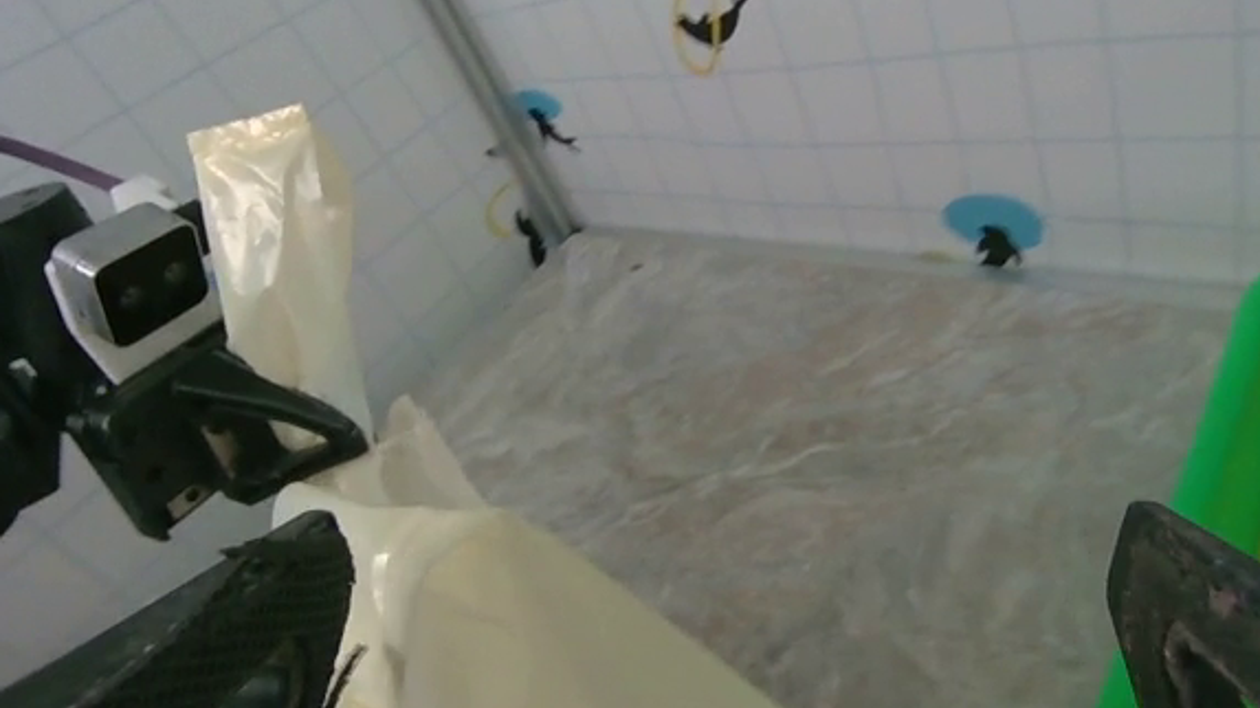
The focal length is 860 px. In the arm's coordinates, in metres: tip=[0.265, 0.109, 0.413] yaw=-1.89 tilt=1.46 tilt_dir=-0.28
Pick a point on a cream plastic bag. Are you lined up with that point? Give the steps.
Cream plastic bag: pixel (275, 187)
Spot straight below the gripper: below the picture
Error right in the picture ≈ -0.167 m
Error up in the picture ≈ 0.196 m
Picture right, in the arm's axes = (cos(yaw), sin(yaw)) = (cos(-1.89), sin(-1.89)) = (-0.314, -0.949)
Picture up, in the arm's axes = (-sin(yaw), cos(yaw)) = (0.949, -0.314)
Move = error right × picture right + error up × picture up = -0.167 × (-0.314, -0.949) + 0.196 × (0.949, -0.314) = (0.238, 0.097) m
Target = tip + move = (0.265, 0.109) + (0.238, 0.097) = (0.503, 0.206) m
Distance to move = √(0.238² + 0.097²) = 0.257 m
Lined up (within 0.02 m)? 0.257 ≥ 0.02, so no
